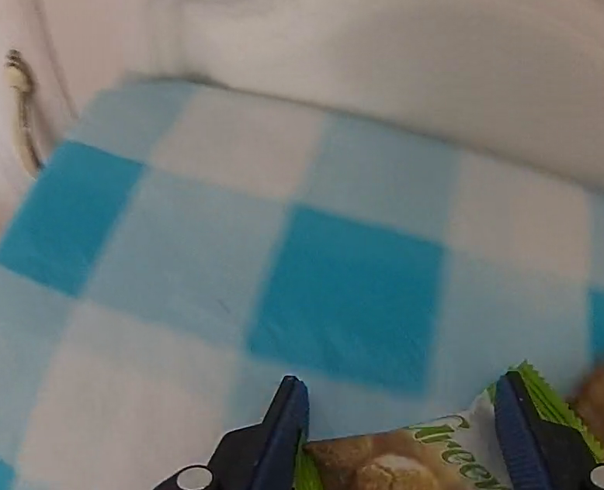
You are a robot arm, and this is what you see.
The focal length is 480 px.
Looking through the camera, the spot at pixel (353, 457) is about 0.106 meters away.
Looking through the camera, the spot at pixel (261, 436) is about 0.091 meters away.
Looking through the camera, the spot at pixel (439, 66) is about 0.156 meters away.
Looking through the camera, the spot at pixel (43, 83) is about 0.210 meters away.
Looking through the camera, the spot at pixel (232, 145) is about 0.176 meters away.
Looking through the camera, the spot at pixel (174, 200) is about 0.162 meters away.
